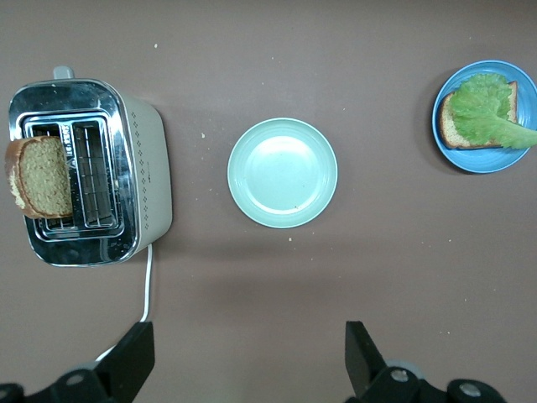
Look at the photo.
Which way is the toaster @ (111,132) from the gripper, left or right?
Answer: left
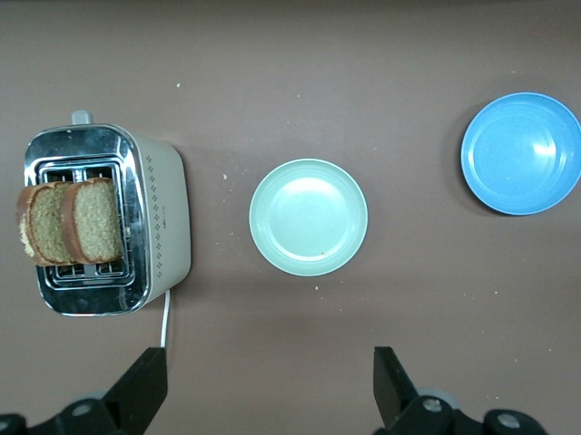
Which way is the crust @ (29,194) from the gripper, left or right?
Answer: left
